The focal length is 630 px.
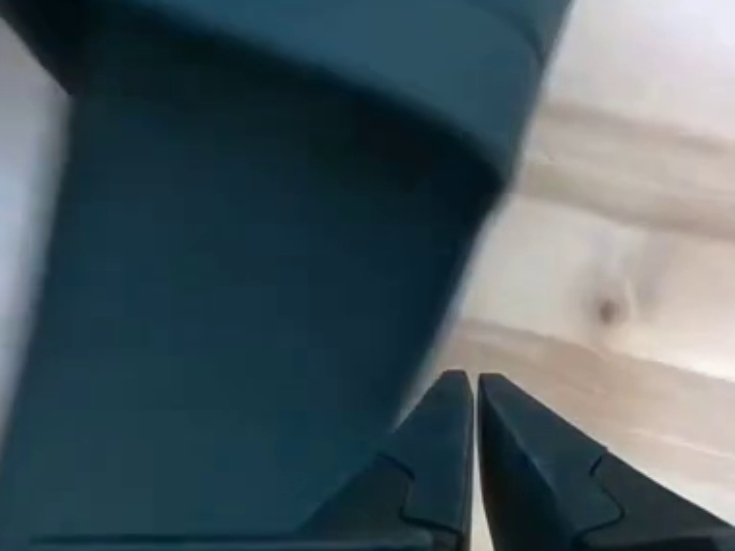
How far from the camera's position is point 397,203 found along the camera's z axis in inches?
5.85

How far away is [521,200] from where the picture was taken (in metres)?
0.152

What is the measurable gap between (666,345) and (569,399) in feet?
0.092

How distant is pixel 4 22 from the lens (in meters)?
0.152

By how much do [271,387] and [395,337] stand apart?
0.031 meters

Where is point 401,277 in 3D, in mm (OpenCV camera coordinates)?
(8, 1, 149)

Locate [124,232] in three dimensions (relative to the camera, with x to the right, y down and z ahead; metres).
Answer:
(-0.055, -0.010, 0.150)

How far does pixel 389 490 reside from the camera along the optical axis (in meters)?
0.066

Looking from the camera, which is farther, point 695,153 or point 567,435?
point 695,153

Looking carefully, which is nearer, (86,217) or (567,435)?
(567,435)

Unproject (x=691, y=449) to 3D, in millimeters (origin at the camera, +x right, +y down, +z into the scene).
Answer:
(82, 44, 152)

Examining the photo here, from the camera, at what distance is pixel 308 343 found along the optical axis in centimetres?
15.0

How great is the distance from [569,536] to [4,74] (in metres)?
0.155

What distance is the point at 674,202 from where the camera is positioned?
15.1 cm

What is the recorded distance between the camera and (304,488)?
151 millimetres

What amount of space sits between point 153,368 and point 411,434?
9.0cm

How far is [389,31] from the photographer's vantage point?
0.136 metres

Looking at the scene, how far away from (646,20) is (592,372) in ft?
0.288

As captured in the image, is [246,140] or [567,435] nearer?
[567,435]

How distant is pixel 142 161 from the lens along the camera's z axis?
0.491ft

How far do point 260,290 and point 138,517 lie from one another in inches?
2.42
